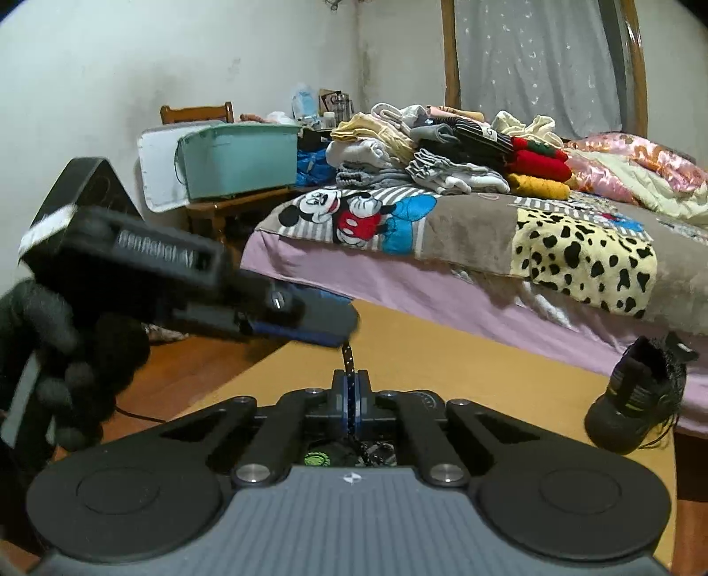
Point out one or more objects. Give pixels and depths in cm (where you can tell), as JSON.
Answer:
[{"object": "reddish floor", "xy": [176, 381], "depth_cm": 90.7}, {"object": "teal bin", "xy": [238, 160], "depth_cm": 119.5}, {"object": "purple sheet", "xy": [398, 284], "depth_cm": 67.4}, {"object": "black speckled shoelace", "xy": [348, 355]}, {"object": "light wooden tabletop", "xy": [443, 355], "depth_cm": 50.1}]

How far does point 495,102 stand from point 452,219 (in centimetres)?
195.6

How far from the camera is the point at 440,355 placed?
1.646ft

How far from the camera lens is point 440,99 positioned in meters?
2.099

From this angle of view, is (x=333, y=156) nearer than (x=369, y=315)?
No

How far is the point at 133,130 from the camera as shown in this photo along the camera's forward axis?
1.128 m

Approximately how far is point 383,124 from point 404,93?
6.496 ft

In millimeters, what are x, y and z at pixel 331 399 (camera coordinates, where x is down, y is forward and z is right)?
(32, 103, -6)

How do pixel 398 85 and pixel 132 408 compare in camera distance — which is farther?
pixel 398 85

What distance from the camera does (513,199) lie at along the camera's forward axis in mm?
649

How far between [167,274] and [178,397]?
2.939ft

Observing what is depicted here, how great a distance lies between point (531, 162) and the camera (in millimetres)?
703

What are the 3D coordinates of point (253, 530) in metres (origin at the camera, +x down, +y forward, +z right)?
(0.037, 0.042, -0.015)

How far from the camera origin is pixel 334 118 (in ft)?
5.861

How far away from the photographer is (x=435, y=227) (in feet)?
1.994

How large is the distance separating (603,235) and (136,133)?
68.03 inches

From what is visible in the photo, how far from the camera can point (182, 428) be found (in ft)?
0.226
